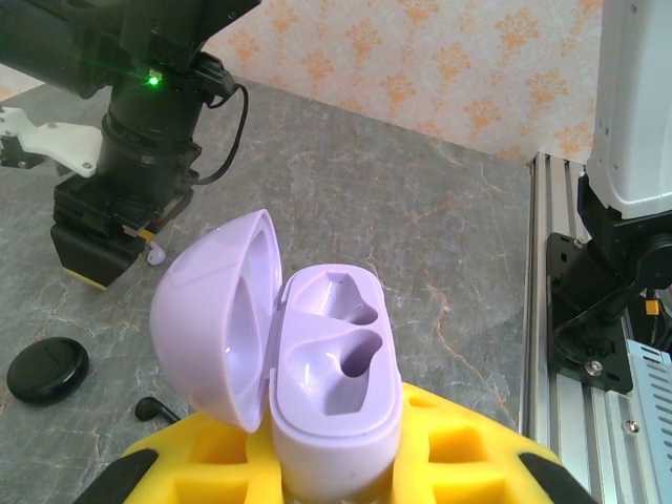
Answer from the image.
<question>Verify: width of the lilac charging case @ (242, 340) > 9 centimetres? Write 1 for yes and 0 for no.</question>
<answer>0</answer>
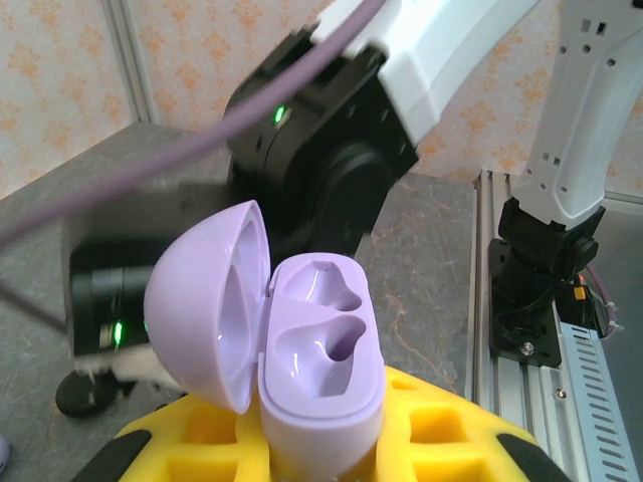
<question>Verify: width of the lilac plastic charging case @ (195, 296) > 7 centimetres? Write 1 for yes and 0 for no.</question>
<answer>0</answer>
